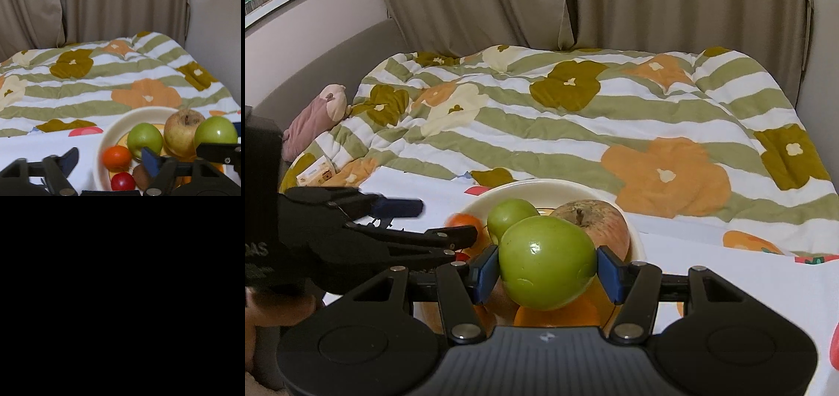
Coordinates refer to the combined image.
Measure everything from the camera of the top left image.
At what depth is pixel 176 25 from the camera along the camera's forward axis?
114.0 centimetres

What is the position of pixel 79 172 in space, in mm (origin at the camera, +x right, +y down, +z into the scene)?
(-61, 111, 193)

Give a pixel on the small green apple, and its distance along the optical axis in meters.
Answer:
(144, 139), 0.182 meters

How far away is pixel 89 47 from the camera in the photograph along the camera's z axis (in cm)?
98.1

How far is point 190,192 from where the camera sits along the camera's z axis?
0.173 ft

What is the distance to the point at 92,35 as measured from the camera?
1.11m

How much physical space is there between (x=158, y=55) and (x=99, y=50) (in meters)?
0.37

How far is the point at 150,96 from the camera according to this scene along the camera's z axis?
23.40 inches

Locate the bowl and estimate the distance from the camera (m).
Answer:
(121,124), 0.232 m

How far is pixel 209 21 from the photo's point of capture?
83.6 cm

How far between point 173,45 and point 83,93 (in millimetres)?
665

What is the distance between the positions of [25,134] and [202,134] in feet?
1.85

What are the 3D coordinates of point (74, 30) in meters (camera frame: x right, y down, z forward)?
(-0.337, -0.527, 1.008)

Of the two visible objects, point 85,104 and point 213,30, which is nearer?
point 85,104

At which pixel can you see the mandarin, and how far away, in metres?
(116, 155), 0.177 metres

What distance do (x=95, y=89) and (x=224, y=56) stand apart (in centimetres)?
87.4

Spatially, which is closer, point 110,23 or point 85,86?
point 85,86

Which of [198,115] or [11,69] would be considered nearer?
[198,115]

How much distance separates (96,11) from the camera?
987 mm

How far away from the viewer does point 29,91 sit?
0.61m
